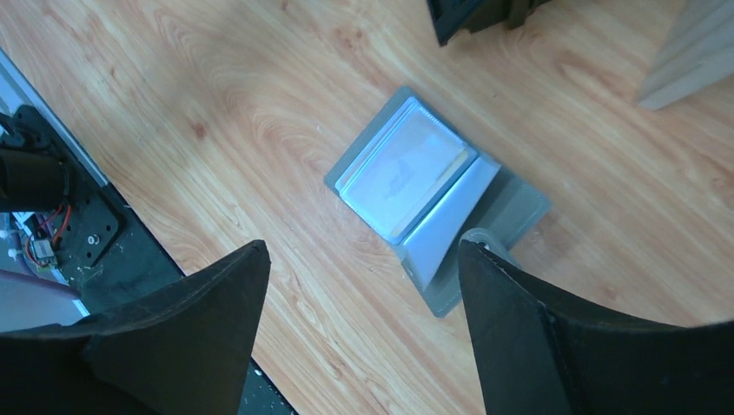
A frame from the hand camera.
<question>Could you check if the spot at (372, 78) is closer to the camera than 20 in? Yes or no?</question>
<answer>yes</answer>
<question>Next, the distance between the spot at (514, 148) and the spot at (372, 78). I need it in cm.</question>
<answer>12.7 cm</answer>
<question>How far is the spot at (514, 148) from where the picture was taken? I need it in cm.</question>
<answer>27.8 cm</answer>
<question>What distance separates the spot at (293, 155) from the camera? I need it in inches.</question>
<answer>13.0 in</answer>
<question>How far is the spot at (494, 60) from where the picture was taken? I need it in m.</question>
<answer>0.281 m</answer>
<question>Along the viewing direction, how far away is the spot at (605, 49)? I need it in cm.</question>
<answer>26.0 cm</answer>
